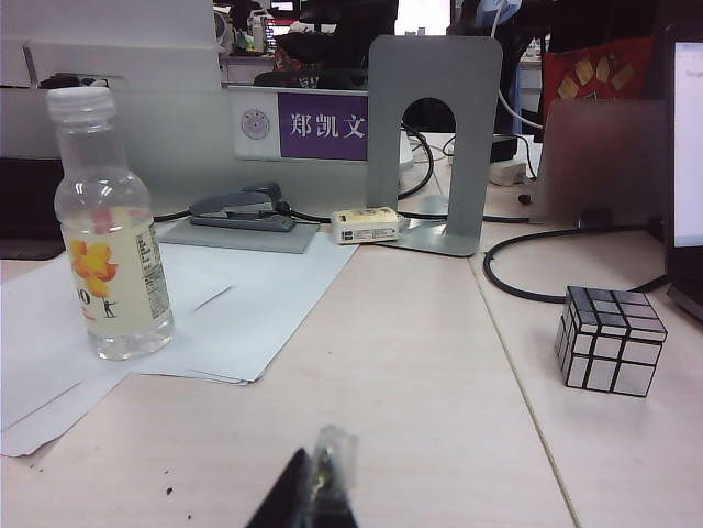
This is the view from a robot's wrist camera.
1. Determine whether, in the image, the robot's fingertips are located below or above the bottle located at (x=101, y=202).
below
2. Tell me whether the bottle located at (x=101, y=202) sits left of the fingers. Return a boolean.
true
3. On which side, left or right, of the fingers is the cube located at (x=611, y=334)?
right
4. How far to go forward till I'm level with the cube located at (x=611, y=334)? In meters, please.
0.216 meters
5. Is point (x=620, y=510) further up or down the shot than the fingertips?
down
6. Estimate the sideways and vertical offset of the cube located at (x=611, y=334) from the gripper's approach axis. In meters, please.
right: 0.182 meters / down: 0.146 meters
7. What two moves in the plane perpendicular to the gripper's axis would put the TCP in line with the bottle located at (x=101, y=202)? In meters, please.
left: 0.175 meters / down: 0.066 meters
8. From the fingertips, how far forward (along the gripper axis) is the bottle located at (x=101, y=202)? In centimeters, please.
25.4 centimeters
